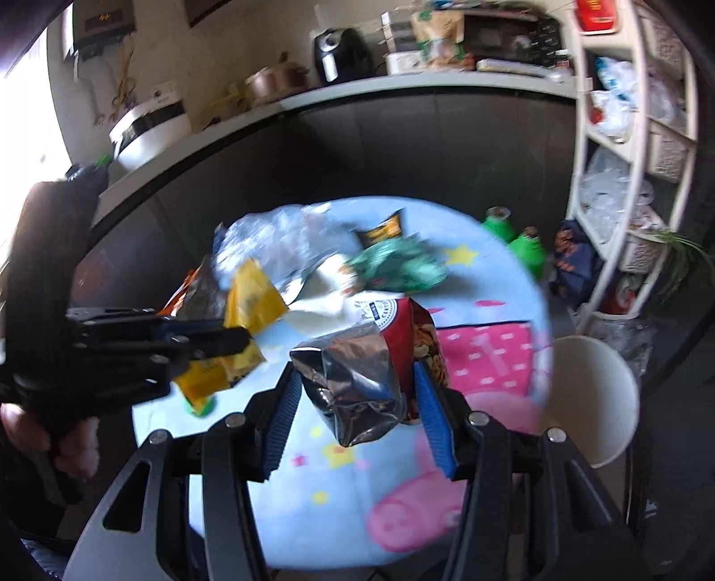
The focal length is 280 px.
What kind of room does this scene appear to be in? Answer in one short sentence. It appears to be a kitchen.
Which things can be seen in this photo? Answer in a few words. Crumpled wrappers, table, shelf rack, bin, pots, grippers
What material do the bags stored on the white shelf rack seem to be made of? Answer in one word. Plastic
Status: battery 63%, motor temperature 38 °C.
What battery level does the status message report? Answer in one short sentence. The battery level is 63%.
The dark counter at (358, 135) is how far from the camera (inches)? 37.4 inches.
